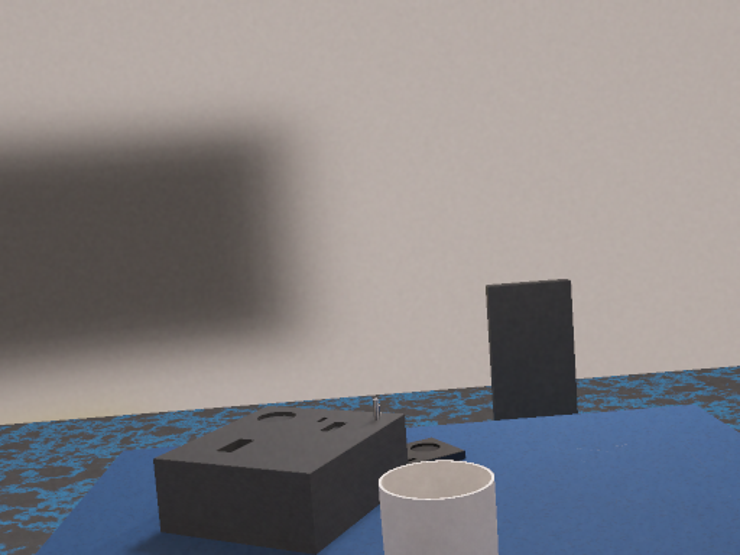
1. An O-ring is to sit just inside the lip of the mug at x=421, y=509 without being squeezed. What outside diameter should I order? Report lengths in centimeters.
7.7
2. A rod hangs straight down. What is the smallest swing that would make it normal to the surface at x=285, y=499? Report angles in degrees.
90
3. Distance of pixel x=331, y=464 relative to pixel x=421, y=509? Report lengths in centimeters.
15.7
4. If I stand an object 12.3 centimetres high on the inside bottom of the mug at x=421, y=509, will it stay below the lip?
No.
